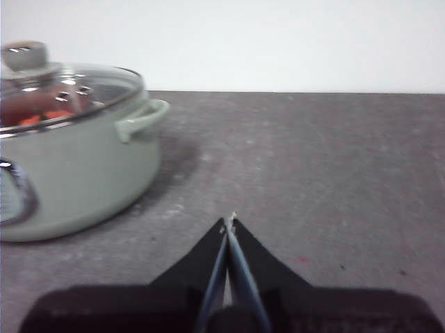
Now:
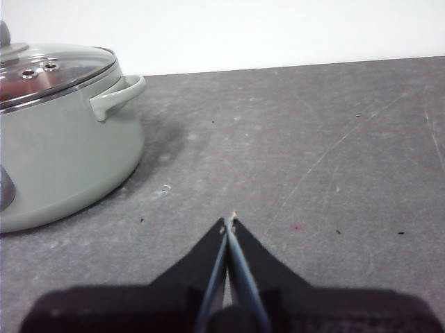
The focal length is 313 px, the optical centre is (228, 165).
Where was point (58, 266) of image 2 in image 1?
[72, 278]
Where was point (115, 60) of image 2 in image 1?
[142, 83]
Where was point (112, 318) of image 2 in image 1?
on the gripper
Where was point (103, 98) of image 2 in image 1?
[130, 122]
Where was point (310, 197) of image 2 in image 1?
[317, 229]
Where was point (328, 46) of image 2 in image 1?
[343, 76]
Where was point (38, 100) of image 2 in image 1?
[70, 122]
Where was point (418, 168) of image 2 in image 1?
[425, 208]
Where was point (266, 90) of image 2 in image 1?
[280, 115]
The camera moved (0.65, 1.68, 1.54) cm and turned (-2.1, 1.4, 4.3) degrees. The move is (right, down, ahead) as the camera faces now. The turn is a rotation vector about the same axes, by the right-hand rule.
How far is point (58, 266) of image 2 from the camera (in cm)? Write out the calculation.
In image 1: (72, 278)
Lens distortion: small
With the camera's turn undone = (72, 278) rotated by (2.1, -1.4, -4.3) degrees = (73, 278)
Parallax in x = 73 - 58 = 15 px
Pixels from centre = 73 - 228 = -155 px
Depth = (focal length * move right - pixels from centre * move ahead) / parallax = (313 * 0.65 - (-155) * 1.54) / 15 = (203.45 - (-238.7)) / 15 = 442.15 / 15 = 29.5 cm
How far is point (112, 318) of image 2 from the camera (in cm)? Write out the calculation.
In image 1: it moves with the camera, so can't triangulate
Estimated depth ≈ 5.2 cm
